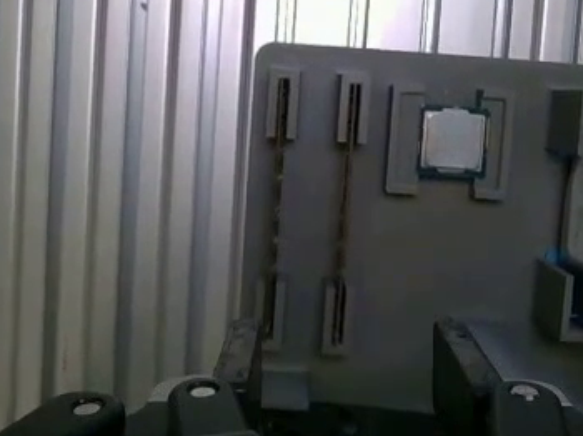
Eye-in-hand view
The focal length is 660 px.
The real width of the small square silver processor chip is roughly 3 cm.
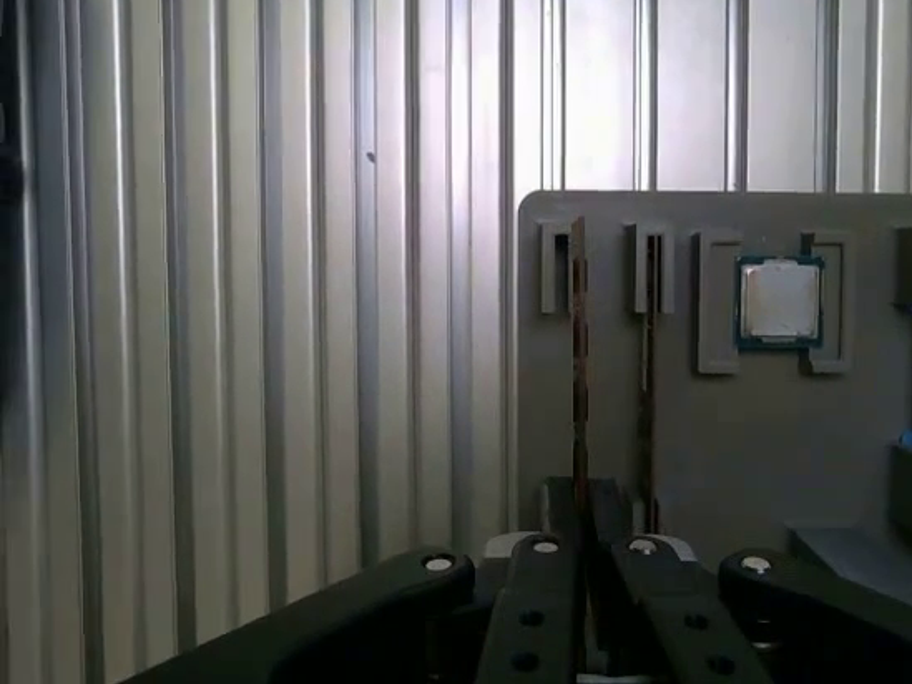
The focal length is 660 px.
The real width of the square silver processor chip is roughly 3 cm.
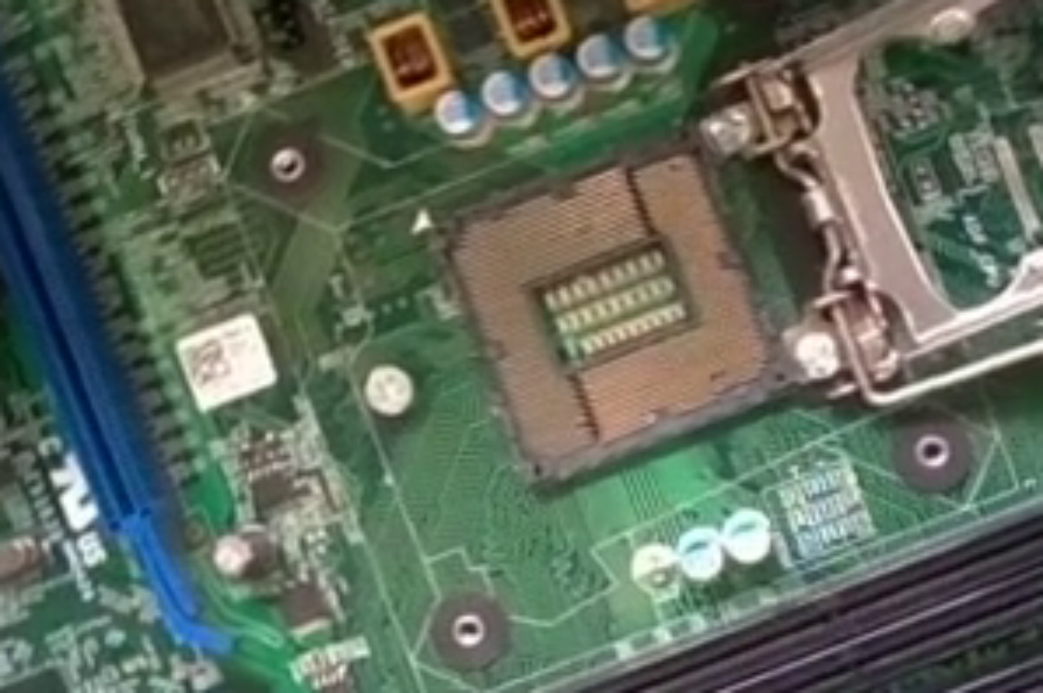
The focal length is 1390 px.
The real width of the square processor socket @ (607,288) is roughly 4 cm.
